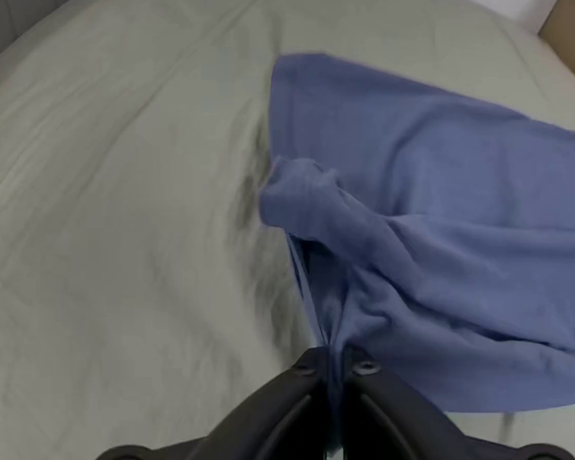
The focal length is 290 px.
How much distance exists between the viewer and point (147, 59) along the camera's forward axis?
26.5 centimetres

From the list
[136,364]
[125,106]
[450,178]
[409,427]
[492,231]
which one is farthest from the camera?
[125,106]

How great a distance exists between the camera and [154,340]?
14.4 cm

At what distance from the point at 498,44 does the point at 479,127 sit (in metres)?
0.409

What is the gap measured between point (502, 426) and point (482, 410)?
0.025 meters

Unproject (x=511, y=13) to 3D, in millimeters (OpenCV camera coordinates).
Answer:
(733, -765, 616)

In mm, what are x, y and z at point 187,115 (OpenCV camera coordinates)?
(-83, -91, 220)

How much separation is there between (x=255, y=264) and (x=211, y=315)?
0.038m

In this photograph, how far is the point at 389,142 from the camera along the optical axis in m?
0.212

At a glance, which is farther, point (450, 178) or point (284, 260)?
point (450, 178)

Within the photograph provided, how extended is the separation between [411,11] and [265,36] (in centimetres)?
33.5

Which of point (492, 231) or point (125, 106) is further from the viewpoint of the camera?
point (125, 106)

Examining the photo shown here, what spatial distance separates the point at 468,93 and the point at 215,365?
36.3 centimetres

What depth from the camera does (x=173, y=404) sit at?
0.424ft

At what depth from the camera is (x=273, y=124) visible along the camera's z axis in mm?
218

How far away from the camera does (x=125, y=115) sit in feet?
0.721

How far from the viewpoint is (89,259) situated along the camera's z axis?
16.1 centimetres

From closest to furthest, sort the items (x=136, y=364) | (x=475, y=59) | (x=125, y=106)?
(x=136, y=364), (x=125, y=106), (x=475, y=59)

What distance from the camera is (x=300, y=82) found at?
0.245m

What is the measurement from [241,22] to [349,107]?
213 mm

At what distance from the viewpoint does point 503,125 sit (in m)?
0.242

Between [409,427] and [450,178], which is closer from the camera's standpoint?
[409,427]

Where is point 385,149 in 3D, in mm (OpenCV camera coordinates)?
(74, -62, 209)
